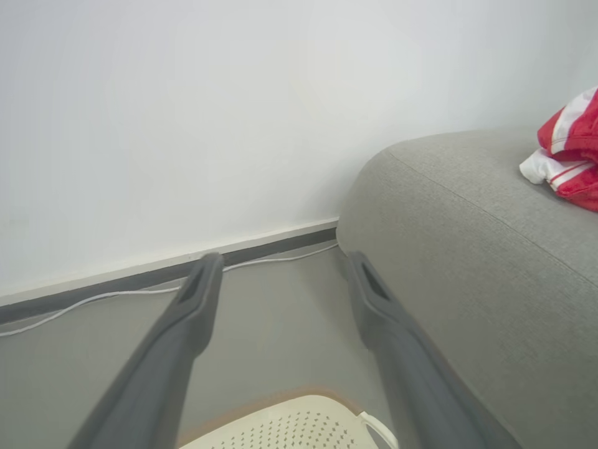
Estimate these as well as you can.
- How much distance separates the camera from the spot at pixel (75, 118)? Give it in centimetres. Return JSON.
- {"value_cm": 41.8}
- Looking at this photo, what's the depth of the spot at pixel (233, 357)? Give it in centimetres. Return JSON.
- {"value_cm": 55.3}
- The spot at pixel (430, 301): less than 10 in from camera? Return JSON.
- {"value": false}
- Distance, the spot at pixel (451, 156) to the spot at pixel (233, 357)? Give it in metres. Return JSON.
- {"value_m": 0.519}
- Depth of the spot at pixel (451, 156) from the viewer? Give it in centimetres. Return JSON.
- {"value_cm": 50.3}
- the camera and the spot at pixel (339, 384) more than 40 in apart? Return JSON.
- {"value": false}
